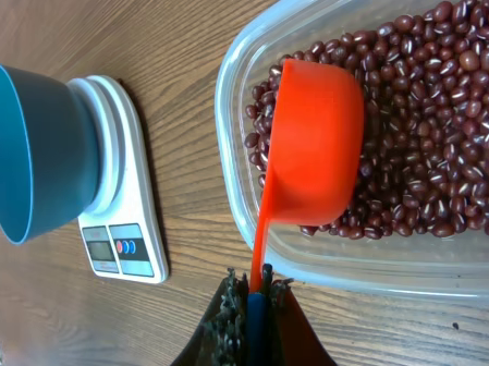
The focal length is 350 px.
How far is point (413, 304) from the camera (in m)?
0.191
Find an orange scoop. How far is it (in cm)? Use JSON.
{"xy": [319, 108], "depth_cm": 11.5}
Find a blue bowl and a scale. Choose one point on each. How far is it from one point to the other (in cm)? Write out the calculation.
Blue bowl: pixel (39, 146), depth ~ 27.6 cm
Scale: pixel (119, 228), depth ~ 36.2 cm
Offset across the image ~ 8.3 cm
Depth offset = 36.2 - 27.6 = 8.6 cm
Total distance = sqrt(offset across the image**2 + depth offset**2) = sqrt(8.3**2 + 8.6**2) = 12.0 cm
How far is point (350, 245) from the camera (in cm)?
16.4
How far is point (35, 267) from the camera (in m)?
0.643
